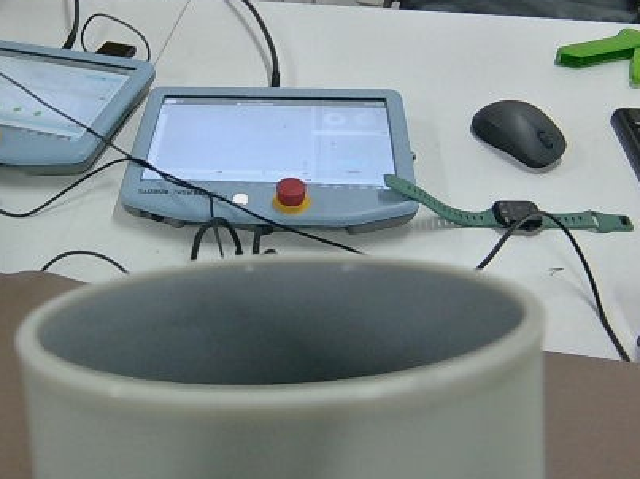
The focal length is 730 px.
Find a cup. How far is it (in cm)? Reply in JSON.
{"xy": [266, 408], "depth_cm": 10.2}
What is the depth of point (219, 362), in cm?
17.2
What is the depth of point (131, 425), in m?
0.105
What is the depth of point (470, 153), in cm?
82.5
